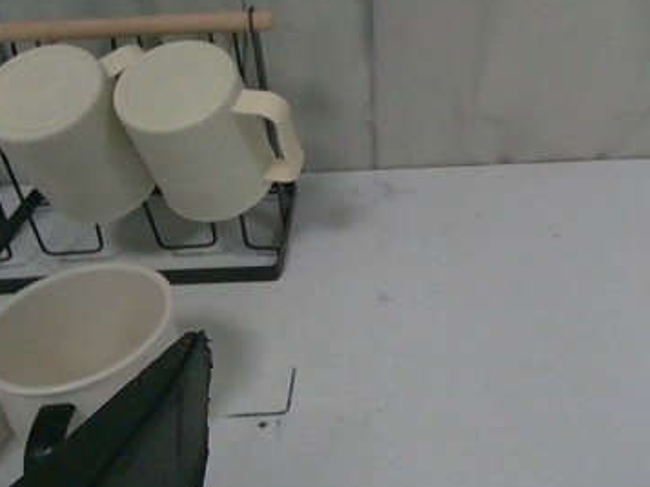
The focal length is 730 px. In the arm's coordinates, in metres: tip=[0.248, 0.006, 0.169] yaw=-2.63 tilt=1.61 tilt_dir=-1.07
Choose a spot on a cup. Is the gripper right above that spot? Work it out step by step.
Cup: at (73, 343)
Going straight down, the gripper lands: below the picture
Error right in the picture ≈ -0.207 m
Error up in the picture ≈ 0.238 m
Picture right, in the arm's axes = (cos(yaw), sin(yaw)) = (cos(-2.63), sin(-2.63)) = (-0.872, -0.490)
Picture up, in the arm's axes = (-sin(yaw), cos(yaw)) = (0.490, -0.872)
Move = error right × picture right + error up × picture up = -0.207 × (-0.872, -0.490) + 0.238 × (0.490, -0.872) = (0.297, -0.106) m
Goal = tip + move = (0.248, 0.006) + (0.297, -0.106) = (0.545, -0.100) m
Distance to move = √(0.297² + (-0.106)²) = 0.315 m
Lined up (within 0.02 m)? 0.315 ≥ 0.02, so no
